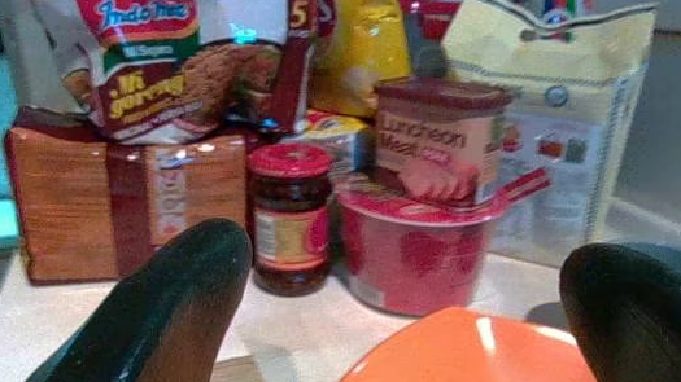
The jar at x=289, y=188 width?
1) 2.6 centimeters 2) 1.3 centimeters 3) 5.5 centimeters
3

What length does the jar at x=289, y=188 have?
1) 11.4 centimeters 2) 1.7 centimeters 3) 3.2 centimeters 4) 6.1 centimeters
1

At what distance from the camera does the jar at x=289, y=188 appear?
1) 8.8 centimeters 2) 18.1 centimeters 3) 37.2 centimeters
3

